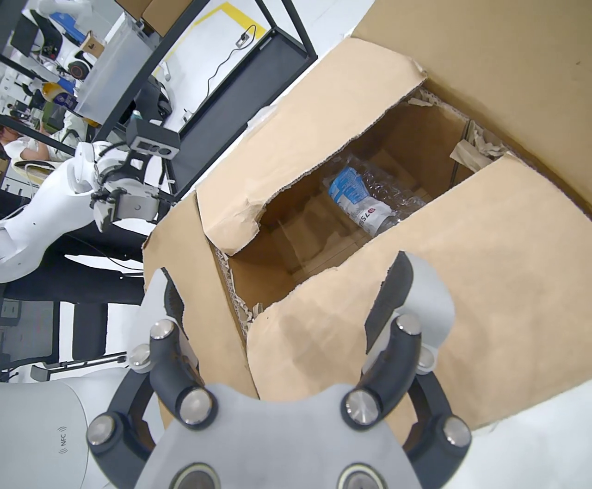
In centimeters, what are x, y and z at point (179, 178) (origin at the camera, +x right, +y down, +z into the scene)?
(-45.6, -26.8, 90.9)

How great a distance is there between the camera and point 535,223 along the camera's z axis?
11.2cm

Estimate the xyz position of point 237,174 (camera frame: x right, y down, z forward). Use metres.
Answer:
(-0.056, -0.072, 0.234)

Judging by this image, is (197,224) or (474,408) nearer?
(474,408)

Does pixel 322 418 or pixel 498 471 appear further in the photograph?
pixel 498 471

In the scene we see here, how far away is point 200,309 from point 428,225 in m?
0.207

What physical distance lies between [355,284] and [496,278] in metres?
0.078

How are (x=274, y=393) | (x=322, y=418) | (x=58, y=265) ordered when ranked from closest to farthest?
(x=322, y=418)
(x=274, y=393)
(x=58, y=265)

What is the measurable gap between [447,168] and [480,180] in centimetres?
8.5

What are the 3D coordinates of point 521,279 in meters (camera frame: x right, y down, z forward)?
(0.122, 0.018, 0.111)

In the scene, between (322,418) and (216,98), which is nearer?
(322,418)

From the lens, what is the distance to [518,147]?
4.82 inches

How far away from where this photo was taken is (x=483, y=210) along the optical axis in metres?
0.127

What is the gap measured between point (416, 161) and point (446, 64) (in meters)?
0.115

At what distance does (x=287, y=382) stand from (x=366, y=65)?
264mm

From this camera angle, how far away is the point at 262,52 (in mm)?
878

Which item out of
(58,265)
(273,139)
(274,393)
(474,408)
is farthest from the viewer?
(58,265)

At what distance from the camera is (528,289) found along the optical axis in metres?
0.109

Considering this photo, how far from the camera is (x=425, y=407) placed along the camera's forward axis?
0.070 m

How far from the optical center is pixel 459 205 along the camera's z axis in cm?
13.4

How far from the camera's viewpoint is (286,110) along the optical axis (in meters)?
0.224

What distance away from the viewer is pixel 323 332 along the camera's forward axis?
0.156 metres

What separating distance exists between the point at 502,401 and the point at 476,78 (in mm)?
191
